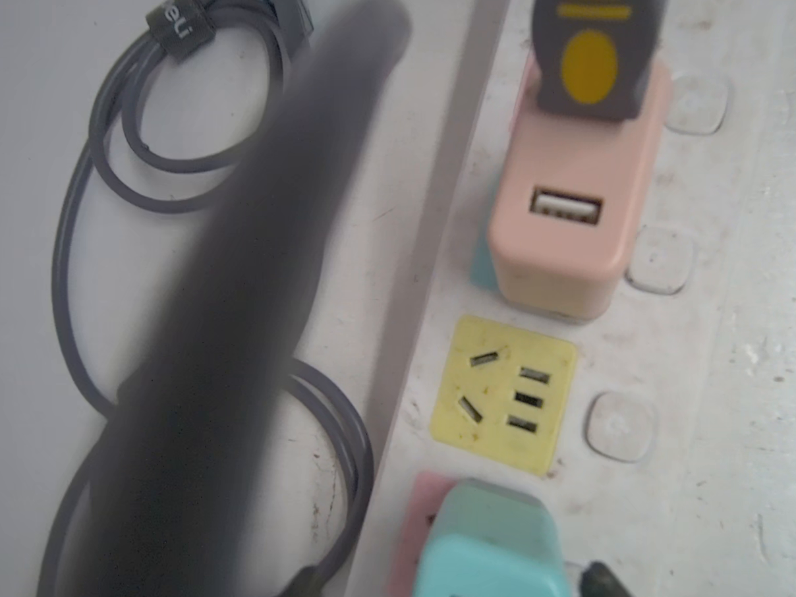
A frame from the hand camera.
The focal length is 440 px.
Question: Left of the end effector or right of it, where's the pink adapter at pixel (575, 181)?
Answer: right

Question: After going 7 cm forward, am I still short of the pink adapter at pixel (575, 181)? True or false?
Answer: false

